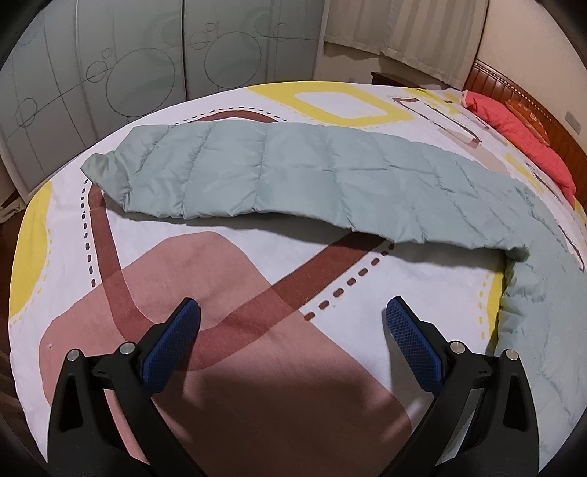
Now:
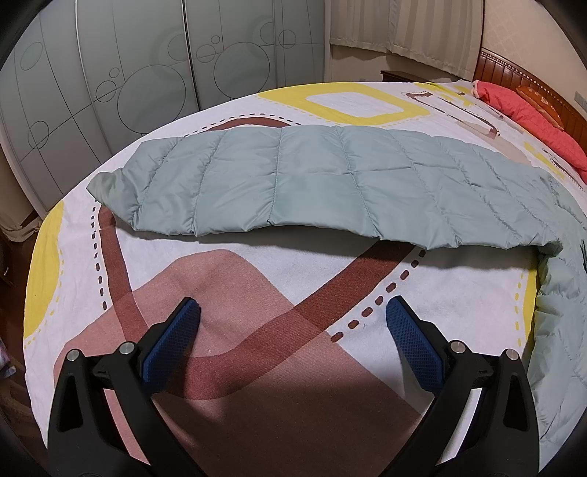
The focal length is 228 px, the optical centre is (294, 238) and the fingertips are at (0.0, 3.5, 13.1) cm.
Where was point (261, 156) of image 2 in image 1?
[247, 149]
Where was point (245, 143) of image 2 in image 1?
[234, 135]
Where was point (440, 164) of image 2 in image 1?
[416, 168]
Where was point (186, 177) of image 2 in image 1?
[176, 164]
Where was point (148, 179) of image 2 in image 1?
[139, 164]
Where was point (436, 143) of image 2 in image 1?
[415, 148]
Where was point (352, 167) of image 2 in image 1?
[332, 165]
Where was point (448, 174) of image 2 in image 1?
[422, 177]
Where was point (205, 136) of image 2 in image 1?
[195, 126]
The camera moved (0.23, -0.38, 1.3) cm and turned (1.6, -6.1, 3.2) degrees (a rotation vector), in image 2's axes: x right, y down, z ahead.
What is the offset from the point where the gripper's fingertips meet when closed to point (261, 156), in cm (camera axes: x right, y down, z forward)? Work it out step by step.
Same point in image 1: (247, 149)
Lens distortion: small
Corrected for the turn = (247, 149) rotated by (-1.6, 6.1, -3.2) degrees = (268, 160)
Parallax in x = 268 - 261 = 7 px, too small to triangulate
Depth ≈ 16.3 cm
Right of the camera ≈ -2.5 cm
Down from the camera ≈ -6.2 cm
From the fingertips = (right, down, depth) - fingertips = (-2.5, -6.2, 16.3) - (0.0, 3.5, 13.1) = (-2.5, -9.7, 3.2) cm
Is that point where the fingertips would close? no
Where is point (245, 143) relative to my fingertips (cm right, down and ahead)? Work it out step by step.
Same point in image 1: (234, 135)
Lens distortion: too large to triangulate
Depth ≈ 17.9 cm
Right of the camera ≈ -4.2 cm
Down from the camera ≈ -8.0 cm
From the fingertips = (right, down, depth) - fingertips = (-4.2, -8.0, 17.9) - (0.0, 3.5, 13.1) = (-4.2, -11.5, 4.8) cm
Is that point where the fingertips would close? no
